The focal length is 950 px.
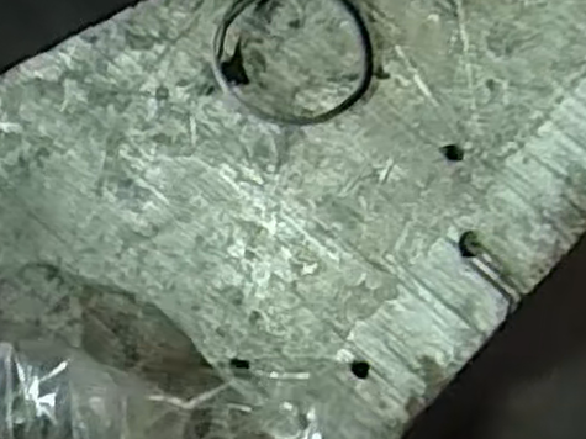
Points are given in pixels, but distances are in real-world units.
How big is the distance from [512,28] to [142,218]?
127 mm

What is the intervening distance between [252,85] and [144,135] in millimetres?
37

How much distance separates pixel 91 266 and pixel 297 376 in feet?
0.24

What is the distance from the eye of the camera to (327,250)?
0.29 m

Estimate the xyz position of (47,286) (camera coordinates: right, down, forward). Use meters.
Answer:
(-0.077, 0.021, 0.300)

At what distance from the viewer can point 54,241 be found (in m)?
0.30

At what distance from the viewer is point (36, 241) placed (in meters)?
0.30

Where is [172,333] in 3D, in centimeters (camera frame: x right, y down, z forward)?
(-3.7, 3.5, 29.3)

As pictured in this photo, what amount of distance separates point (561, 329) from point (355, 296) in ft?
3.04

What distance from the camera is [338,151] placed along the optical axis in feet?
0.96

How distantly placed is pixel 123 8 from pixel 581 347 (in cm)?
94.7

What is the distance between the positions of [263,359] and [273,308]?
0.02m

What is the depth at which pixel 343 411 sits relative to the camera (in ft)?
0.92

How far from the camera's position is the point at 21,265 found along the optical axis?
30.1 centimetres

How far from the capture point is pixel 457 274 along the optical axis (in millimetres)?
282

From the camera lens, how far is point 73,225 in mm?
301

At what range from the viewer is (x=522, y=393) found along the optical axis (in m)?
1.17

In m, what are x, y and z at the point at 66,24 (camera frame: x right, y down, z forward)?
(-0.071, -0.061, 0.303)
